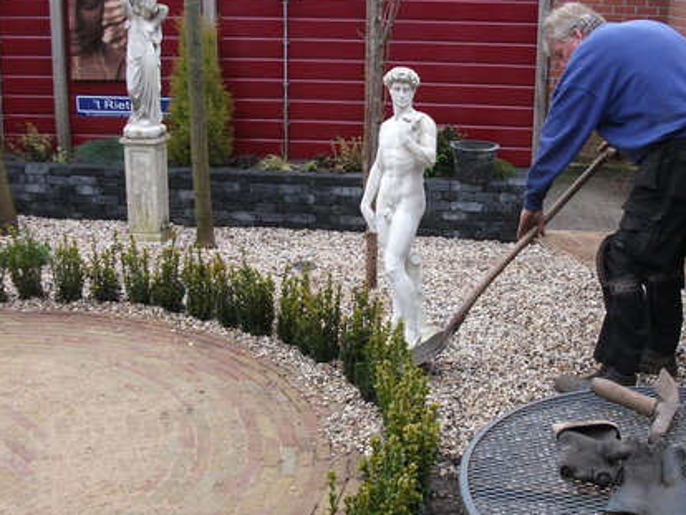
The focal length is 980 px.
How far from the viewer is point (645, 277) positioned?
17.0 feet

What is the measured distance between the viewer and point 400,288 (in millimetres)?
5814

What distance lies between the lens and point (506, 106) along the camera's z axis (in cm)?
1016

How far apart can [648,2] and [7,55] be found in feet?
25.6

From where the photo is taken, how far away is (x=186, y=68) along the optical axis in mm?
9344

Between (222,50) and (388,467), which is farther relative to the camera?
(222,50)

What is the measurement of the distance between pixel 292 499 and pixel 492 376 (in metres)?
1.78

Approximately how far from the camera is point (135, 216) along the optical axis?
9.13 metres

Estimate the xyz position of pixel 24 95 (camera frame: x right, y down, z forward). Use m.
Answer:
(-3.59, -1.83, 11.10)

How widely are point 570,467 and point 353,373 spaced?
3.18 m

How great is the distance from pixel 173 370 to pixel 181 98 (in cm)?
448

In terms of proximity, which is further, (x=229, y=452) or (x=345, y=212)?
(x=345, y=212)

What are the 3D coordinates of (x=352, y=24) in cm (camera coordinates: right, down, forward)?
(10, -245, 1022)

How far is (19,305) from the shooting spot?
7335 millimetres

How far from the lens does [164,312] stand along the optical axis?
717 cm

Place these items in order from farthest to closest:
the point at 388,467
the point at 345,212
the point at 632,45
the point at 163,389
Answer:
the point at 345,212, the point at 163,389, the point at 632,45, the point at 388,467

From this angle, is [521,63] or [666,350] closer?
[666,350]

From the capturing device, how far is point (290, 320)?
21.0 feet

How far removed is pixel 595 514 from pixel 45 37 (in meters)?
9.76

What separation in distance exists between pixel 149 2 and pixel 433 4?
2941 millimetres

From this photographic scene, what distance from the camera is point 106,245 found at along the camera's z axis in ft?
29.3

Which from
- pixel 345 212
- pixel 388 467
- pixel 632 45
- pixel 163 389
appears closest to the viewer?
pixel 388 467

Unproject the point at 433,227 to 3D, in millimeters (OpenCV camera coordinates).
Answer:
(869, -287, 9362)
